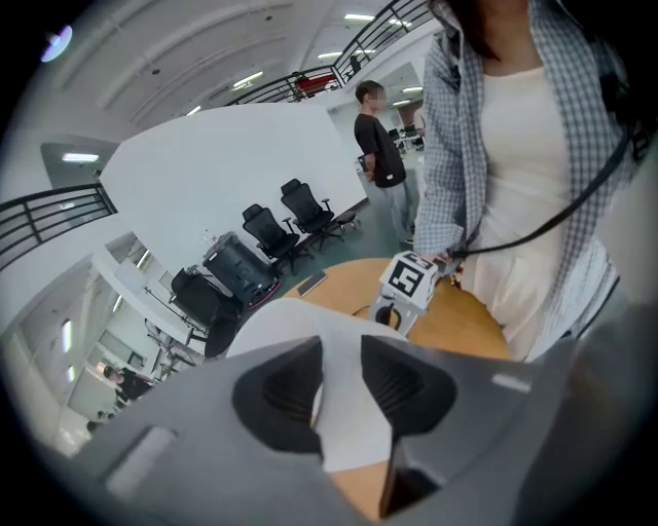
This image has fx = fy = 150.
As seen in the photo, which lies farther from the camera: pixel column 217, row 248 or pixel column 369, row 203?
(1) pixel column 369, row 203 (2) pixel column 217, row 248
1
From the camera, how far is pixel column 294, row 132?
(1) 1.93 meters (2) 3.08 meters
1
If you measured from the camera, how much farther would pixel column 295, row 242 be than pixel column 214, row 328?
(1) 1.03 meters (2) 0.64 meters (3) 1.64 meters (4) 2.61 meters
2
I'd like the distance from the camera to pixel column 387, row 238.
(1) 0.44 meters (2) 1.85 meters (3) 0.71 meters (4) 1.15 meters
2
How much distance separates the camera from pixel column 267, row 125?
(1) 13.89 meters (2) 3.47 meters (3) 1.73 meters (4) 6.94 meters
3
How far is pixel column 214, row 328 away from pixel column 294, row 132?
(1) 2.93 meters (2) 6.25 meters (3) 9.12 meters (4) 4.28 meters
1
